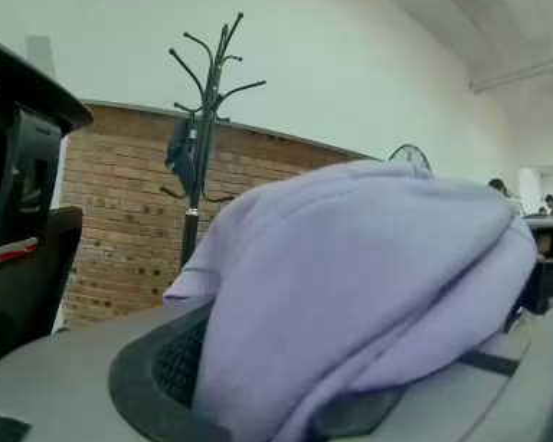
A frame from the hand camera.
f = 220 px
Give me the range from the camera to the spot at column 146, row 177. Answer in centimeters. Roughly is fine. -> 100 cm
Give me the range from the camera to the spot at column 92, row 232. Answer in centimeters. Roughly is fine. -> 92 cm
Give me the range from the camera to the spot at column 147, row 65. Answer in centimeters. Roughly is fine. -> 77 cm
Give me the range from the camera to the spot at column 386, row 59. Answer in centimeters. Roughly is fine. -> 132 cm
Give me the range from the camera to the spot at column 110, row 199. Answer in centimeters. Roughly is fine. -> 93 cm
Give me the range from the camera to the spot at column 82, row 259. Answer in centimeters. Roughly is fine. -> 92 cm
